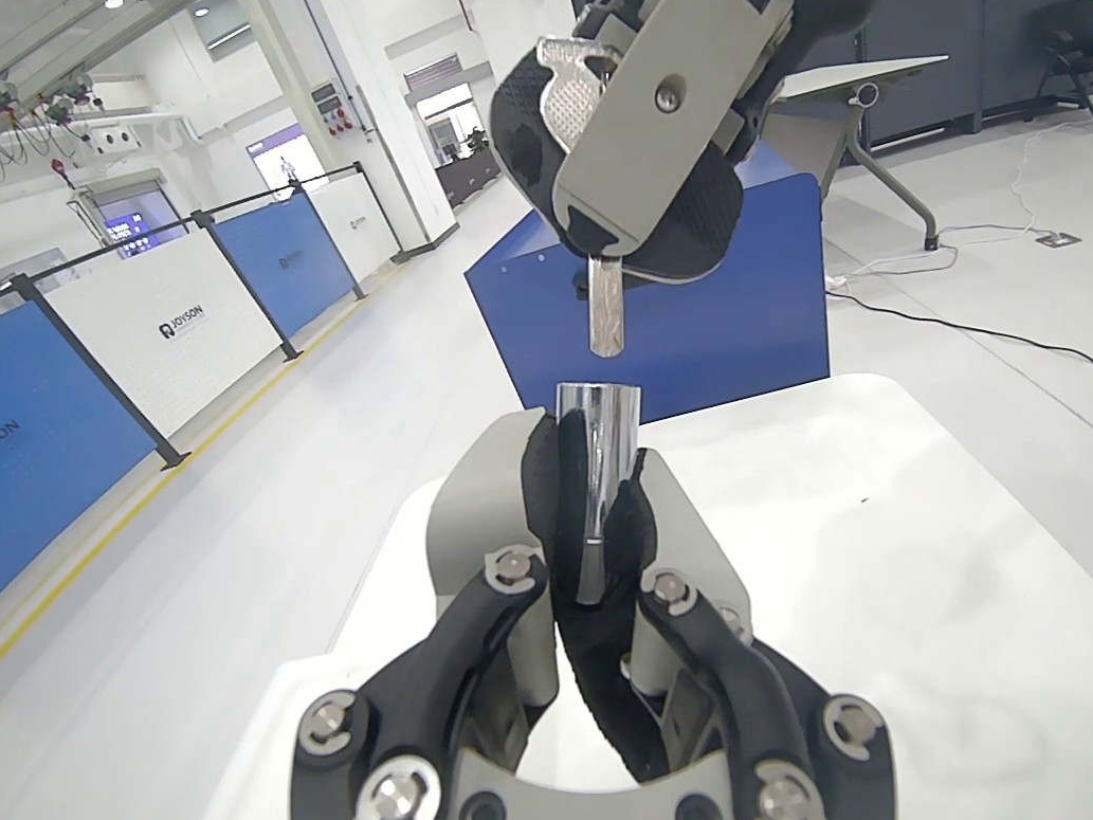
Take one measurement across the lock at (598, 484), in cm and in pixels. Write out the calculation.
Actual span ≈ 4.9 cm
Edges: (598, 383), (598, 602)
Span in the image = 602 − 383 = 219 px
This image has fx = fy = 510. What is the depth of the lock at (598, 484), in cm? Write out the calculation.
Distance from the camera = focal length × actual span / span in the image = 510 × 4.9 / 219 = 11.4 cm
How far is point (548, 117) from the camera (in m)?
0.104
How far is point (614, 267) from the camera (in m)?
0.111
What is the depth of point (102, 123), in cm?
415.6
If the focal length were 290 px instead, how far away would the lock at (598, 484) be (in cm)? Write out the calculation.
Distance from the camera = focal length × actual span / span in the image = 290 × 4.9 / 219 = 6.5 cm
